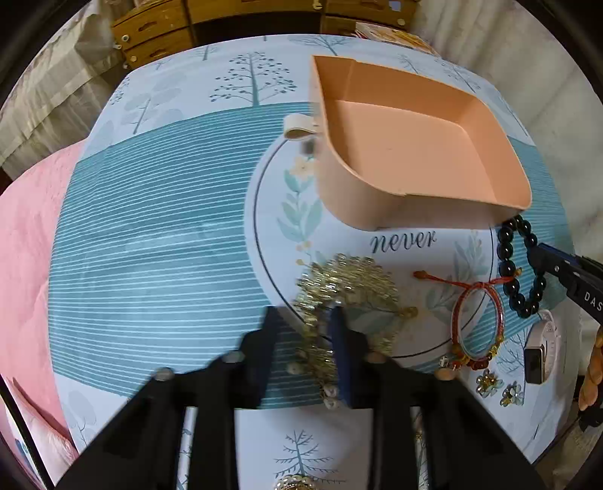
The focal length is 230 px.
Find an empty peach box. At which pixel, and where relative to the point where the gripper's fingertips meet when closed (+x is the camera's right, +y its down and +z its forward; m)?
(410, 139), offset (0.095, -0.135, 0.035)

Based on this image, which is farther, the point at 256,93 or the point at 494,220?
the point at 256,93

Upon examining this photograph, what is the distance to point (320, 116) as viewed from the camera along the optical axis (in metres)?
0.113

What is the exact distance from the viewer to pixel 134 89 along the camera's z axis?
189 mm

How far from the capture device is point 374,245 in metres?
0.142

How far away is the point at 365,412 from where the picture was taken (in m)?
0.116

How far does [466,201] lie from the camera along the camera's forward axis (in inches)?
4.09

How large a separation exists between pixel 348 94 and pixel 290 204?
12.0 cm

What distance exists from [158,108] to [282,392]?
0.918 ft

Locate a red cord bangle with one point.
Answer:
(479, 323)

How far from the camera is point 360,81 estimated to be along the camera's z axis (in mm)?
150

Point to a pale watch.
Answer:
[539, 346]

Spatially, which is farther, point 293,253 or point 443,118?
point 443,118

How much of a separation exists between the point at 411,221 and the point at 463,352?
98 mm

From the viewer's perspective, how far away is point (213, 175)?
15.2 cm

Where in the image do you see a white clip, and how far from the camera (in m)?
(299, 126), 0.130 m

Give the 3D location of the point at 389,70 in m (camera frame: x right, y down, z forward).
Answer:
(0.074, -0.152, 0.134)

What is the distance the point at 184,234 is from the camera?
0.141m

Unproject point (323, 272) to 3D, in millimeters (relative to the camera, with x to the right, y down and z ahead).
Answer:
(13, 10, 130)

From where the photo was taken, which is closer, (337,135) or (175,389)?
(175,389)

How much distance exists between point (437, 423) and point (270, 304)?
106 mm
